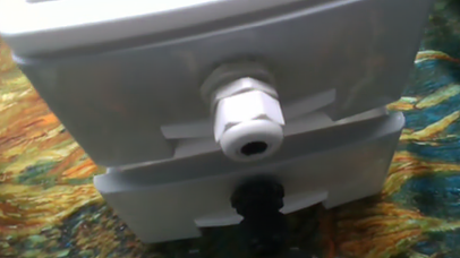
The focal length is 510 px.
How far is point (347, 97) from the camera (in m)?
0.255
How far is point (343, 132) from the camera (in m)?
0.278
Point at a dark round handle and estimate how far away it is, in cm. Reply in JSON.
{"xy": [257, 198], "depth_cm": 27.5}
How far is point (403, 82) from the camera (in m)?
0.260
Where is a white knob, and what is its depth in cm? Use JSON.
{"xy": [248, 129], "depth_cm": 19.4}
